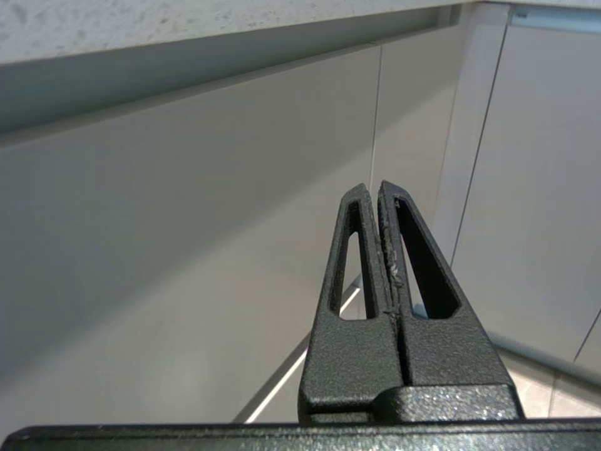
Relative to the camera, the spot at pixel [208, 219] sits at a depth of 32 cm.
The range from the camera to the spot at pixel [560, 220] is 76 cm.
Looking through the camera, the spot at pixel [498, 37] is about 68 cm away.
The picture puts the spot at pixel [523, 267] at a depth of 86 cm.
The distance between the lens and the spot at pixel [297, 346] is 52 cm.
From the look of it, the spot at pixel [582, 183] is 71 cm from the camera.
Along the camera's viewing axis, the spot at pixel [390, 170] is 57 cm out.
In the real scene, the spot at pixel [297, 346] and the spot at pixel [523, 267] are separated by 60 cm, point to point.
